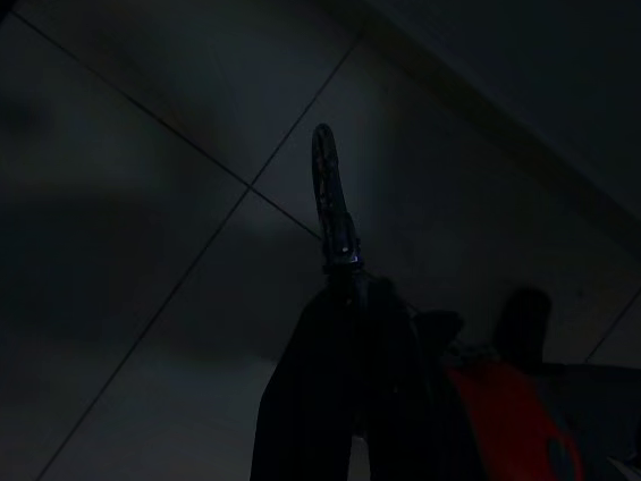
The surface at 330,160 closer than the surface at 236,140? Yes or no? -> yes
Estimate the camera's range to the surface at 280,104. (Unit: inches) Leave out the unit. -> 22.7
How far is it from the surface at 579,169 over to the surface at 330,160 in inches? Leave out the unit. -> 22.2
